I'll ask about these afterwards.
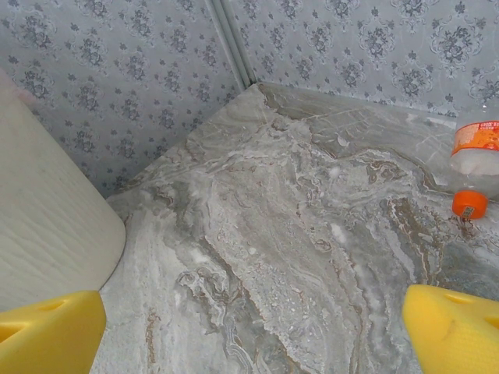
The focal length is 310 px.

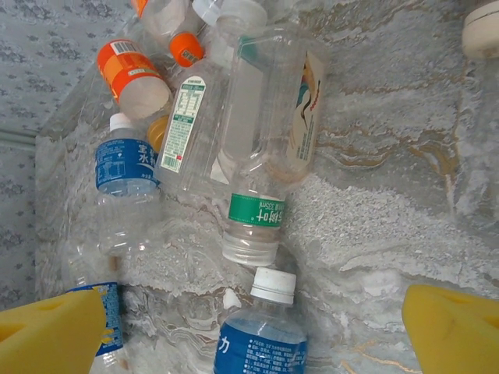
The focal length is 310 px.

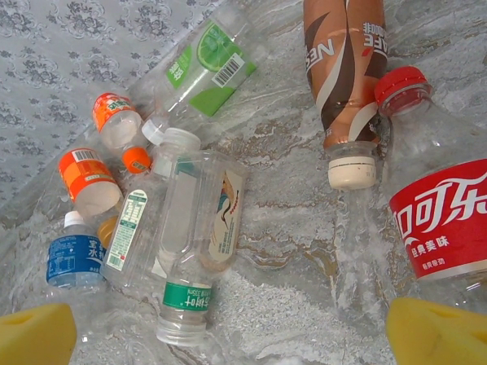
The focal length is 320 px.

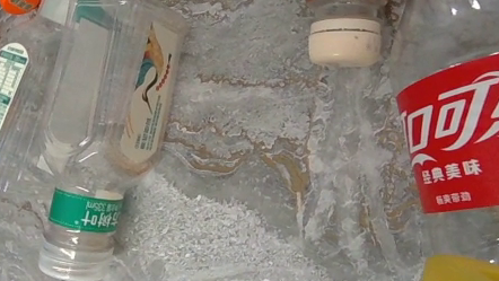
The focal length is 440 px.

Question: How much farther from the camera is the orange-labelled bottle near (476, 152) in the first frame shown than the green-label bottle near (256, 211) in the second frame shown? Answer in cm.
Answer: 13 cm

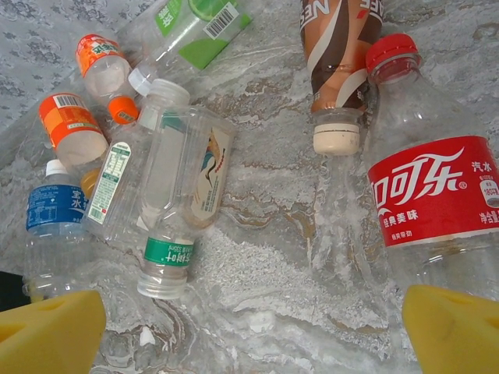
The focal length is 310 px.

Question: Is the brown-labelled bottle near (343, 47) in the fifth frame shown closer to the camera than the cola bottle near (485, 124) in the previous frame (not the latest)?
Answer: No

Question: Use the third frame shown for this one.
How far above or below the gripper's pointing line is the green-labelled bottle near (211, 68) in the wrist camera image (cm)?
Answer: 5 cm up

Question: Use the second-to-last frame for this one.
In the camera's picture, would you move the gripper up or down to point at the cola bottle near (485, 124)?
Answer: Up

